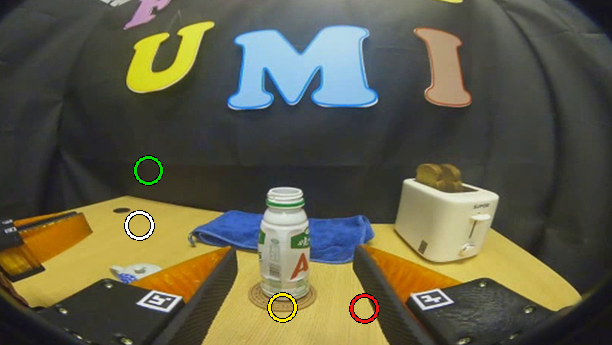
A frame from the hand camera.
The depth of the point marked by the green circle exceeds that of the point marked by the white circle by 20.6 centimetres.
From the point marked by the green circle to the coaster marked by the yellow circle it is 65.2 centimetres.
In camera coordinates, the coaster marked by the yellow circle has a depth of 23.7 centimetres.
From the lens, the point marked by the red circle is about 23.6 centimetres away.
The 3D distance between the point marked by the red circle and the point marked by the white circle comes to 50.6 centimetres.
